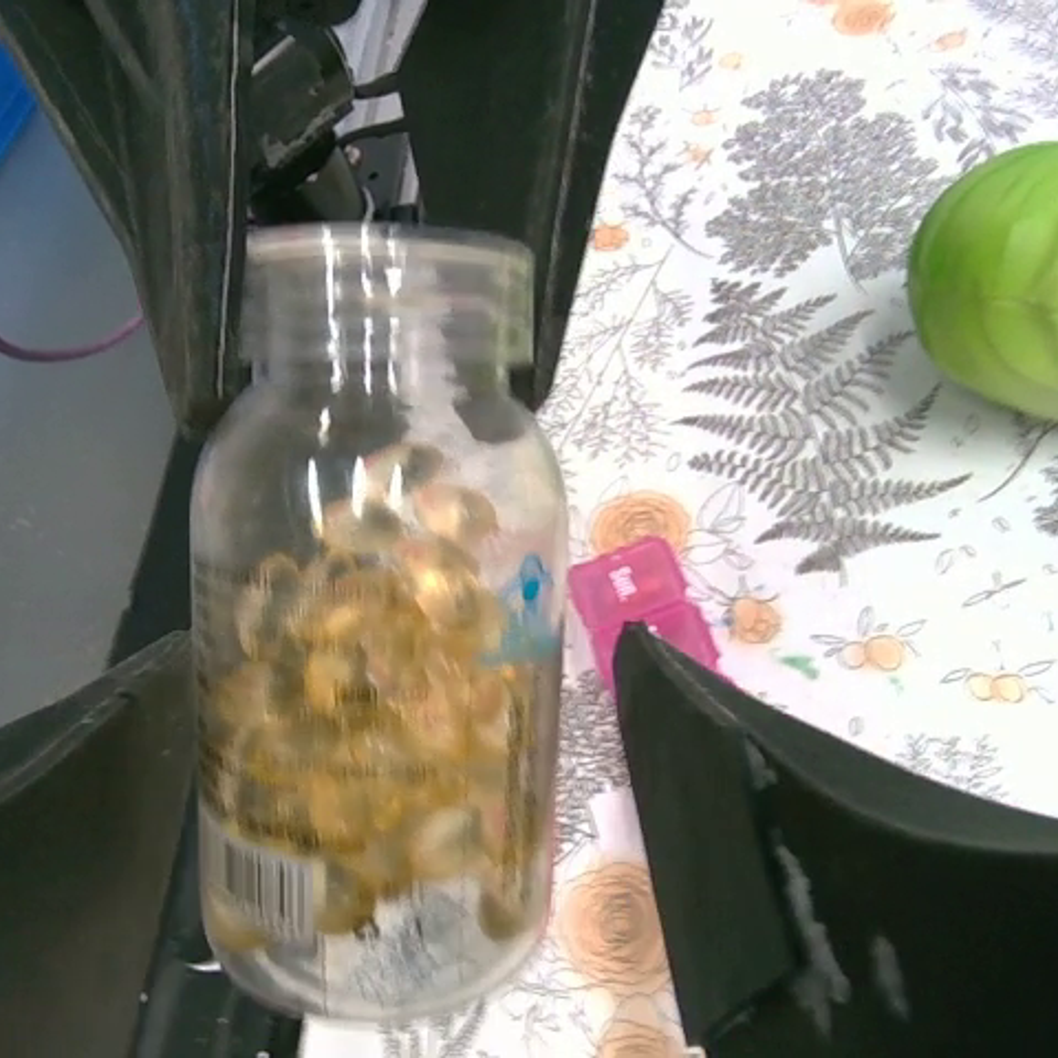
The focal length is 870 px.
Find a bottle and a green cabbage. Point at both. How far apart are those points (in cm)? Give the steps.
Bottle: at (378, 527), depth ≈ 9.3 cm
Green cabbage: at (1019, 247), depth ≈ 25.6 cm
Offset in the image plane ≈ 20.3 cm
Depth offset = 25.6 - 9.3 = 16.3 cm
Total distance = √(offset in the image plane² + depth offset²) = √(20.3² + 16.3²) = 26.0 cm
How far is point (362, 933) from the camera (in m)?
0.10
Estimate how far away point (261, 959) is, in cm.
10.4
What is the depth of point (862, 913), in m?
0.07
